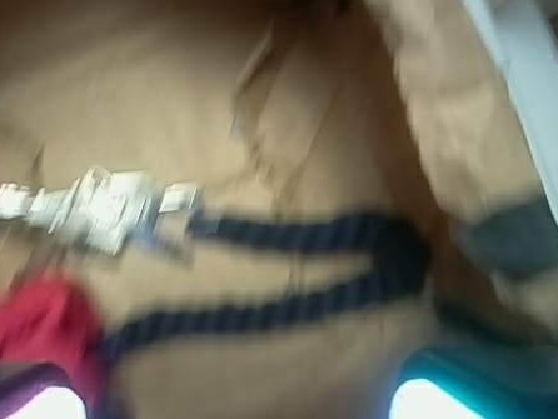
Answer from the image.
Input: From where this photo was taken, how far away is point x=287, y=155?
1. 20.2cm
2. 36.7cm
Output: 1
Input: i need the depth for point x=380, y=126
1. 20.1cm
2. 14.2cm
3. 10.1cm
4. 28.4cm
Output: 1
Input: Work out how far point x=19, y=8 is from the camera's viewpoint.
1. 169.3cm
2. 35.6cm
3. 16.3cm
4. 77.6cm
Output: 3
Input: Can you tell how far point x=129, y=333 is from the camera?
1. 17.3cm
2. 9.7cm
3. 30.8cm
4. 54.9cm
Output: 1
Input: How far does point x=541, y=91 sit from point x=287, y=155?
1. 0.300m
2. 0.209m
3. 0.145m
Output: 3
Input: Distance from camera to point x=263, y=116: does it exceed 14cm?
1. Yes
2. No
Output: 1
